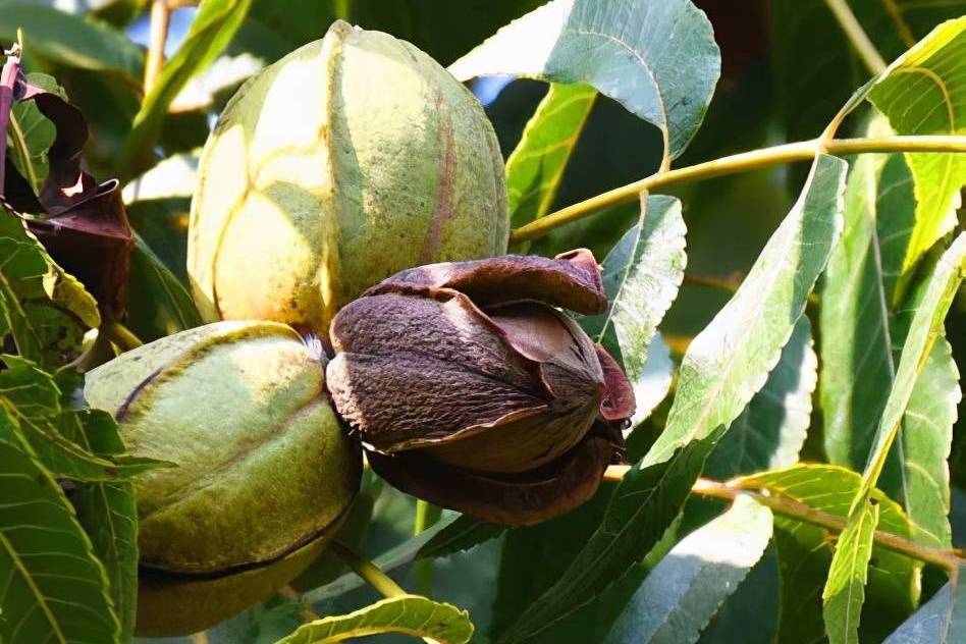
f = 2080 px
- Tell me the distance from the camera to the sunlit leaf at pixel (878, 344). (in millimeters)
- 295 mm
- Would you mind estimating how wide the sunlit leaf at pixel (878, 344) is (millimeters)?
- 18 mm
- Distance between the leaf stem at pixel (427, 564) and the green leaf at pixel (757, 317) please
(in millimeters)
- 82 mm
